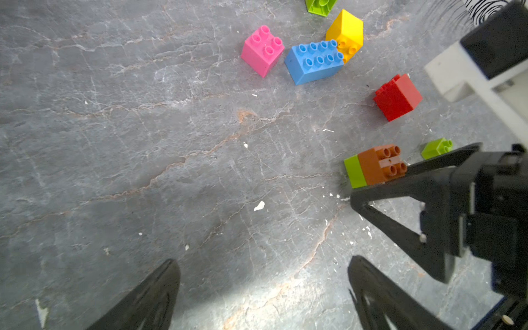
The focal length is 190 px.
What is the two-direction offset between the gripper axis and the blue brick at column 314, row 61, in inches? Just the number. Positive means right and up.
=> (+2.3, +3.6)
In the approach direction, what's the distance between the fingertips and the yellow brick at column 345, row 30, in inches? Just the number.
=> 7.8
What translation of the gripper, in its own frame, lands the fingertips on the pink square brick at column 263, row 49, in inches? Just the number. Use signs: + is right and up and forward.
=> (+0.0, +4.0, +5.9)
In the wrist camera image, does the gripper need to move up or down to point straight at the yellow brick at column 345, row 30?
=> up
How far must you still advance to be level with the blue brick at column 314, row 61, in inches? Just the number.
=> 6.6
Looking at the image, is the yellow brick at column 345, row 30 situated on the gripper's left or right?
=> right
